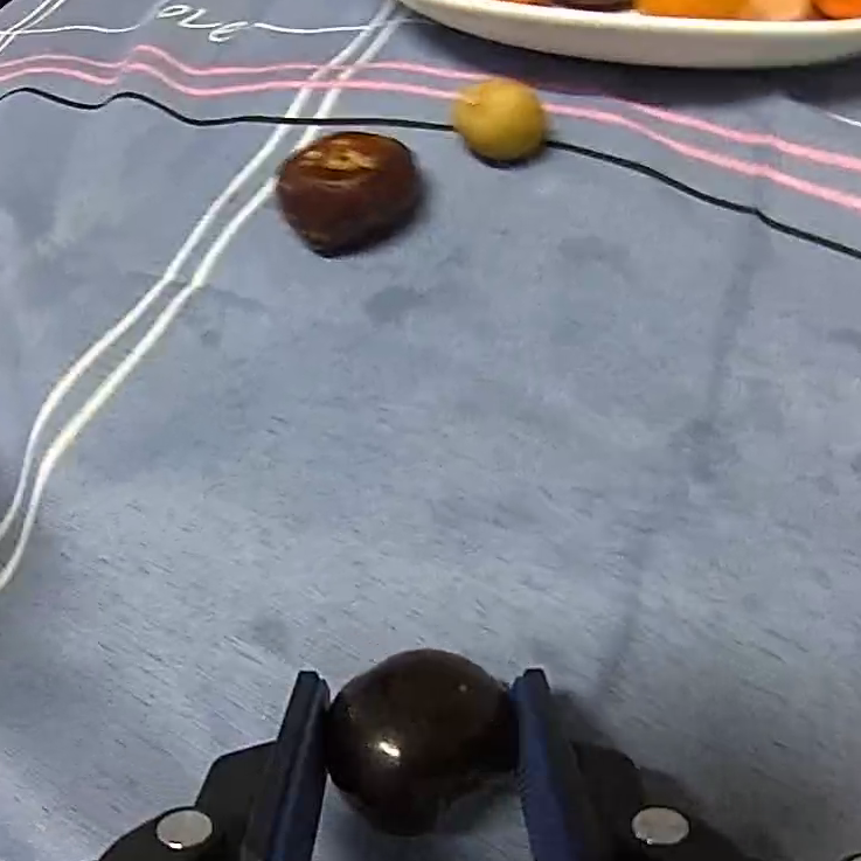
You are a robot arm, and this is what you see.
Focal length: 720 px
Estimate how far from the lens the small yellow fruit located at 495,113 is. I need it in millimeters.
186 mm.
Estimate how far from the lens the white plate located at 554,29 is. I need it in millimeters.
187 mm.
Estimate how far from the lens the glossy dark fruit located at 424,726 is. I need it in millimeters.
110 mm.
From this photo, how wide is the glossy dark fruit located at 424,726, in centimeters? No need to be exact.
3 cm.
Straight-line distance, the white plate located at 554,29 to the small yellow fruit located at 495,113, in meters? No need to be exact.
0.04 m.
